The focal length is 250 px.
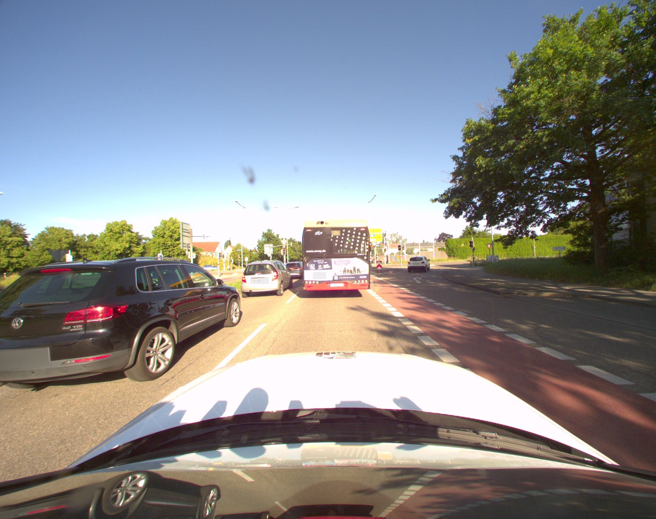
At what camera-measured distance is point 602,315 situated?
6193 millimetres

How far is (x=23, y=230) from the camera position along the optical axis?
61188mm

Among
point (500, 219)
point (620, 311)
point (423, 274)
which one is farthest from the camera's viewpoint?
point (423, 274)

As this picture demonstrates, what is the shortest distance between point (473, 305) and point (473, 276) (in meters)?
9.55

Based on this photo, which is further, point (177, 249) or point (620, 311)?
point (177, 249)

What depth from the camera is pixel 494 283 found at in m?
12.2

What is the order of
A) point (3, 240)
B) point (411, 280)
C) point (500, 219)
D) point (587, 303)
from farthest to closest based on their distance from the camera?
1. point (3, 240)
2. point (500, 219)
3. point (411, 280)
4. point (587, 303)

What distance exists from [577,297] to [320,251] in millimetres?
9002

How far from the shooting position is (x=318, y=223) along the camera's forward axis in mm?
9368

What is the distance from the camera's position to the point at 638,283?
909cm

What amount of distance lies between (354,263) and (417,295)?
2.92 meters

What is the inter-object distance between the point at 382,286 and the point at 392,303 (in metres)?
5.04

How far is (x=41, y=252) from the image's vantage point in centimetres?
5151

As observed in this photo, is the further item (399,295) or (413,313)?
(399,295)

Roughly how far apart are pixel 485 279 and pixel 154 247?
62900 millimetres

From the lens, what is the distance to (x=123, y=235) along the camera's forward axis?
55.8 m

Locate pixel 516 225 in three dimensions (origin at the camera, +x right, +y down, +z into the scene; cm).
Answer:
(1160, -204, 1548)

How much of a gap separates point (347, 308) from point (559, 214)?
53.5 ft

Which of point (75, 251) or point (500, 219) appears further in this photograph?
point (75, 251)

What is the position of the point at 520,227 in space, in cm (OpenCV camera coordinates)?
(1219, -192, 1589)

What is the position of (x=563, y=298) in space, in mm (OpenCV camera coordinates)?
(7828, 1350, 8316)

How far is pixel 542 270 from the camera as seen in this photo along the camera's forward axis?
517 inches

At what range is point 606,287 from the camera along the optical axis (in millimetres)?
9441
